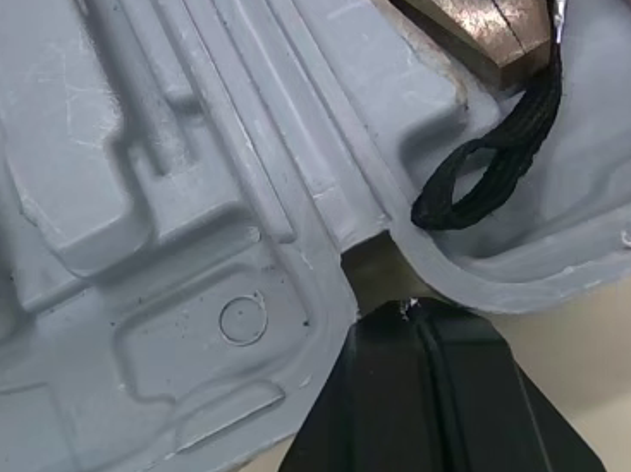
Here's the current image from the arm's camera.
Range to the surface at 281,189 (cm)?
9.9 cm, roughly.
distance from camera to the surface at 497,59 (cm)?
It's roughly 10.2 cm from the lens.
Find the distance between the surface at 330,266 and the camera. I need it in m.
The camera is 0.093 m from the surface at 330,266.
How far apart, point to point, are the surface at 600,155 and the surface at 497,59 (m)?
Looks like 0.022 m.
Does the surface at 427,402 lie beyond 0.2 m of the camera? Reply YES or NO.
NO.
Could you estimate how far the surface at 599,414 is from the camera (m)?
0.097 m from the camera.
